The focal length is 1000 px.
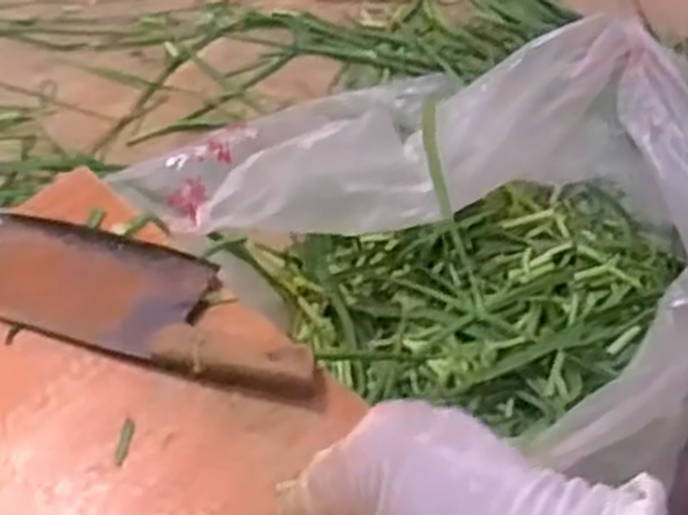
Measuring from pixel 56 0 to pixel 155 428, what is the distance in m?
0.874

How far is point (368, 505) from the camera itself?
1.017 feet

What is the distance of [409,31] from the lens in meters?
1.328

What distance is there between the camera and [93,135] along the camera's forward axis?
3.905 feet

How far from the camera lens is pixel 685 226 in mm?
838

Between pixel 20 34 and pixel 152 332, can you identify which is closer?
pixel 152 332

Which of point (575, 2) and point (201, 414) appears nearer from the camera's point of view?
point (201, 414)

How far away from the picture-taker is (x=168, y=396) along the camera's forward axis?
645 millimetres

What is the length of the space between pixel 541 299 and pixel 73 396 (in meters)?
0.434

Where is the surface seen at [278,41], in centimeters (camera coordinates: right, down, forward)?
(-8.5, -28.1, 130.0)

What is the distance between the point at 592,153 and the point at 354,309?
0.894ft

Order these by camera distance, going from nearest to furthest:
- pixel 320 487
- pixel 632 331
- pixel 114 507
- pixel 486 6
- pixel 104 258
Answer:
pixel 320 487 < pixel 114 507 < pixel 104 258 < pixel 632 331 < pixel 486 6

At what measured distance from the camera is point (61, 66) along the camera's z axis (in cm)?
126.5

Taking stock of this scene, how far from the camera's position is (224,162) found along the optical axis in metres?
0.887

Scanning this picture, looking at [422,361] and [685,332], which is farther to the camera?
[422,361]

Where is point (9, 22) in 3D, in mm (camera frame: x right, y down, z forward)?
(-431, -304, 1304)

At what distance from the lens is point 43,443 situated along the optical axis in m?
0.623

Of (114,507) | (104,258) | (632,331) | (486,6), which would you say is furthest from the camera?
(486,6)

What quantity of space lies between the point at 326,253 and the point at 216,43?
40.5 centimetres

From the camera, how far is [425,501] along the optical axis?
305 millimetres

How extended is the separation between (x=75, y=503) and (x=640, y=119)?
55.5cm

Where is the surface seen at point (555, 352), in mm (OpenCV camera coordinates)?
(182, 82, 856)

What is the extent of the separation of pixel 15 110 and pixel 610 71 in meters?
0.712
